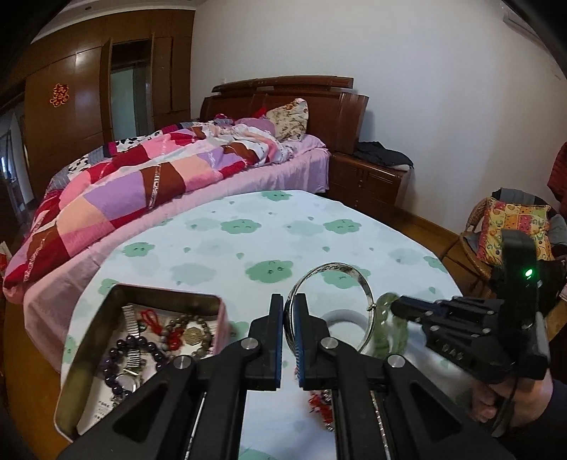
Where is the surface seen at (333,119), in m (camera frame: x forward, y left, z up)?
(1.388, -0.348, 0.912)

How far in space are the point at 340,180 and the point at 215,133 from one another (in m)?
0.949

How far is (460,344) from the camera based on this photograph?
0.106m

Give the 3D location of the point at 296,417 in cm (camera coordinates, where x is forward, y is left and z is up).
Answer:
(14.9, -0.9, -15.5)

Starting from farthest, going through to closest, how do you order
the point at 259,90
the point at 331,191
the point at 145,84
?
the point at 145,84 → the point at 259,90 → the point at 331,191

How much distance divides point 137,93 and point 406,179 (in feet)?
12.802

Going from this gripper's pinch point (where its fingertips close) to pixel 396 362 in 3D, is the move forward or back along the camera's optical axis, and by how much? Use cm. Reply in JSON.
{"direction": "back", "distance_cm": 6.8}

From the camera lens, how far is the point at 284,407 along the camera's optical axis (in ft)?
0.517

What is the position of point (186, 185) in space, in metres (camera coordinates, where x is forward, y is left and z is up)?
(0.818, 0.411, 0.243)

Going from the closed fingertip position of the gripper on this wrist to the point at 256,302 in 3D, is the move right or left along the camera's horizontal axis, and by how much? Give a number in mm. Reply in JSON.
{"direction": "left", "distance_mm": 36}

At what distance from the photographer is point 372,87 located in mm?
1255

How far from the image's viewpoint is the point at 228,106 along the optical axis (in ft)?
6.461

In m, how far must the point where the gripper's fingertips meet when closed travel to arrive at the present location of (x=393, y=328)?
0.128

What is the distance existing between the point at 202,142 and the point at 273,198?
904 millimetres

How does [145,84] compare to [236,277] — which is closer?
[236,277]

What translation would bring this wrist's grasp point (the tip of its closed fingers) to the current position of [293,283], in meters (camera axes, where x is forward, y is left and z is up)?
(0.154, -0.010, -0.018)

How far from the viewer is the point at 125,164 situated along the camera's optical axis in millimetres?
776

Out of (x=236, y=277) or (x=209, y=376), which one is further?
(x=236, y=277)

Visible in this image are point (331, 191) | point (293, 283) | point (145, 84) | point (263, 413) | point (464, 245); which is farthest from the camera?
point (145, 84)

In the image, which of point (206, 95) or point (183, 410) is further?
point (206, 95)

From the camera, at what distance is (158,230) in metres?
0.358

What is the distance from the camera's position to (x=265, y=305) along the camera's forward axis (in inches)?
10.08

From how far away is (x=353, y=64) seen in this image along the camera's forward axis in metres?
1.228

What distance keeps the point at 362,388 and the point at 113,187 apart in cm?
90.9

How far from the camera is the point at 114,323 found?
0.192m

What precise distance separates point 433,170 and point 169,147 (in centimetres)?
175.3

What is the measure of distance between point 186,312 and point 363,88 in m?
1.828
